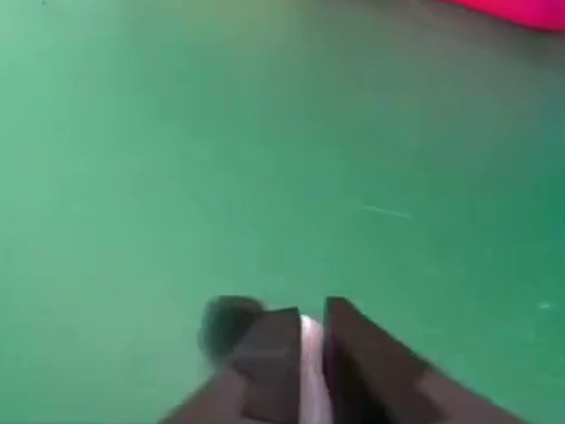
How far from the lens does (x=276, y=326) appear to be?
3.50 inches

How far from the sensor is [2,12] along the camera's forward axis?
204 mm

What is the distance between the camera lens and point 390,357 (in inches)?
3.01

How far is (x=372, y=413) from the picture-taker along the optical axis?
0.06 m

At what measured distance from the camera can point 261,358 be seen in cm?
7.5
